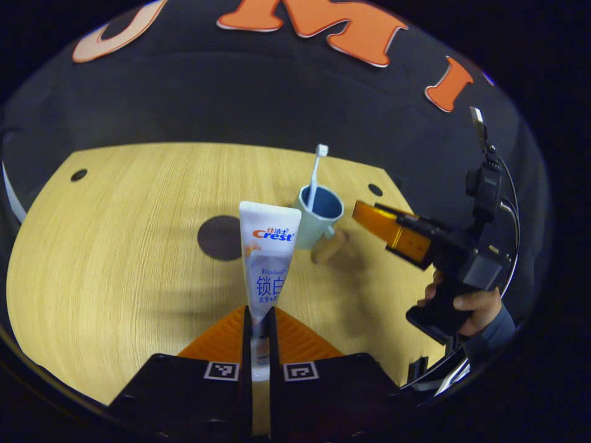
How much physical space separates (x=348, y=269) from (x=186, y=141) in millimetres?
538

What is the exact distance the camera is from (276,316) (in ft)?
0.432

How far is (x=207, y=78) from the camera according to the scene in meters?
0.289

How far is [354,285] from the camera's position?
1.090 feet

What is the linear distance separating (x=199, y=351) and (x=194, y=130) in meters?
0.537

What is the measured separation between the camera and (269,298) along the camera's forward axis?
0.442 feet

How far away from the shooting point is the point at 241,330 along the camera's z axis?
0.107m

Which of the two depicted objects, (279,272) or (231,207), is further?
(231,207)

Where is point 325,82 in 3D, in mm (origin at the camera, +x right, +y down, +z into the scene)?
(93, -371, 356)

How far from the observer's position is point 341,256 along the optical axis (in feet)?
1.200

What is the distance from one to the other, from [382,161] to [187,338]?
0.775 meters

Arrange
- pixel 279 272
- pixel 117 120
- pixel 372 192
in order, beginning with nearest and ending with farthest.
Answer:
pixel 279 272 < pixel 117 120 < pixel 372 192

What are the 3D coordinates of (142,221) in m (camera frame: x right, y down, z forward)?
(-0.260, 0.000, 0.264)

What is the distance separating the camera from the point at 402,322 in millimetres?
312

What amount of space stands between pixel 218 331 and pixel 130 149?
0.565 meters

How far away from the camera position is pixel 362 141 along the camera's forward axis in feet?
1.786

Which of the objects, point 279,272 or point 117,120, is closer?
point 279,272

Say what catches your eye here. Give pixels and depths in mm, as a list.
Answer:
- white toothpaste tube (268, 246): 130 mm
